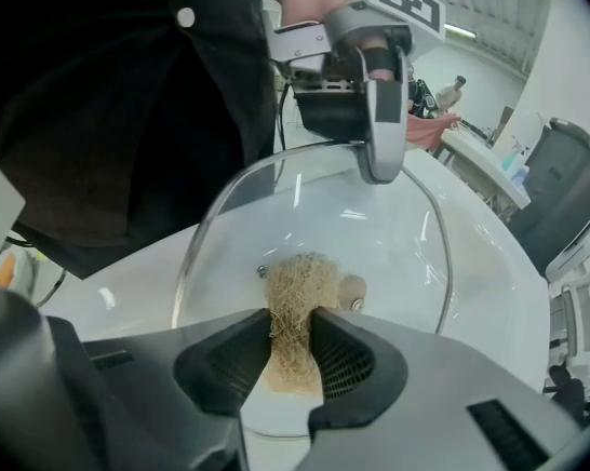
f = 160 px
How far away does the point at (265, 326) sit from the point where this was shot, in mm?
96

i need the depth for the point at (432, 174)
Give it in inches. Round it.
9

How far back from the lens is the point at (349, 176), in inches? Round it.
7

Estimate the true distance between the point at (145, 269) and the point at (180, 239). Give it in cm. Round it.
4

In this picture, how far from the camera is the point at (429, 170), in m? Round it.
0.24

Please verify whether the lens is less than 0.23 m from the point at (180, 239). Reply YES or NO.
YES

